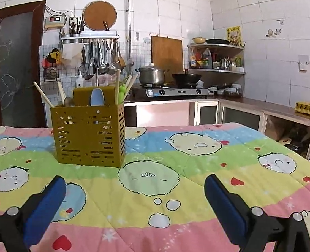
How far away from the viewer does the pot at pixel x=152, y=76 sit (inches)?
58.2
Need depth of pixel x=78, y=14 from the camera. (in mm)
1344
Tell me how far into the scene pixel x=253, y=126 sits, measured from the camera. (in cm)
134.1
